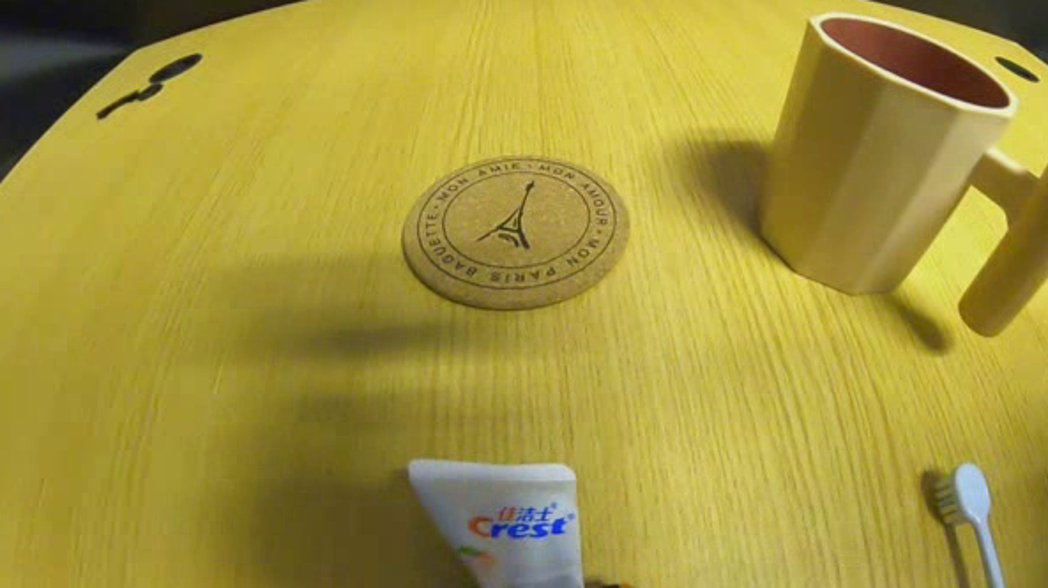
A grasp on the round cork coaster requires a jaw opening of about 89 mm.
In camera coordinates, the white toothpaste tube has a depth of 131 mm.
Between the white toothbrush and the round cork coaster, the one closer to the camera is the white toothbrush.
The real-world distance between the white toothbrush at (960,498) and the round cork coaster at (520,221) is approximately 199 mm.
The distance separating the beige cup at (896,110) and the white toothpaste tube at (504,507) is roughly 168 mm.
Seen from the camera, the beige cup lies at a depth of 127 mm.
